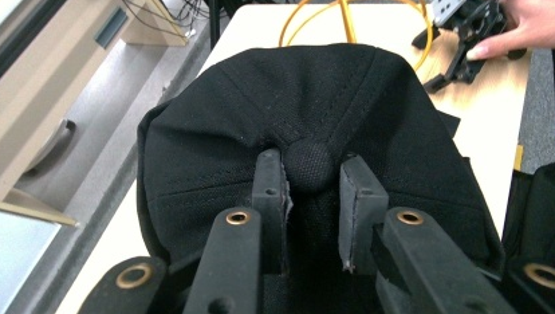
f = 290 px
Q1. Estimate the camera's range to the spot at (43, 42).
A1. Approximately 1.142 meters.

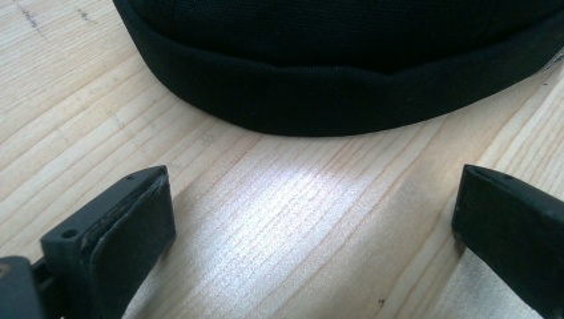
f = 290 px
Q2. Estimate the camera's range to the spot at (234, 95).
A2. Approximately 0.100 meters.

